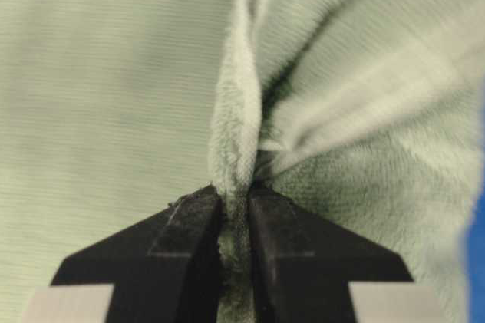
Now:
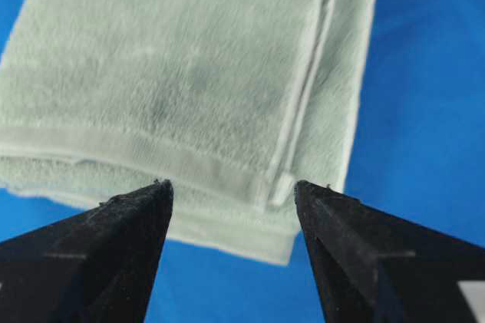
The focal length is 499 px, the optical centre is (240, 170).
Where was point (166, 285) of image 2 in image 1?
out of view
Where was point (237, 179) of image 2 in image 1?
out of view
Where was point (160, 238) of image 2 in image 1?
on the gripper
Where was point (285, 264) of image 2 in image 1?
out of view
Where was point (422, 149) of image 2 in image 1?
out of view
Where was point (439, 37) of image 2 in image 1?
out of view
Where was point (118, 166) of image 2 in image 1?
out of view
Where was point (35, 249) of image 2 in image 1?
on the gripper
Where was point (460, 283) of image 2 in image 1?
on the gripper
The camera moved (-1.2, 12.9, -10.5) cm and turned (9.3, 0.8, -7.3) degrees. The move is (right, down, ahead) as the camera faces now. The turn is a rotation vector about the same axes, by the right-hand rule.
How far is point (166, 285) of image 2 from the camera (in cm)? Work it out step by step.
Match in image 1: out of view, so can't triangulate
Depth ≈ 31.5 cm
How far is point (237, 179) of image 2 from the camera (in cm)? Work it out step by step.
Match in image 1: out of view, so can't triangulate
Depth ≈ 28.1 cm
